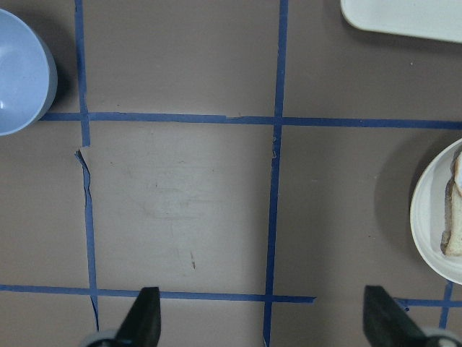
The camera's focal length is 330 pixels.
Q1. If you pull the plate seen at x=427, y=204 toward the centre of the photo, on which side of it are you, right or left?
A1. left

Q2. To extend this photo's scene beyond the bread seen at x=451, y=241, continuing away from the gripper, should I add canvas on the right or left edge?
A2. right

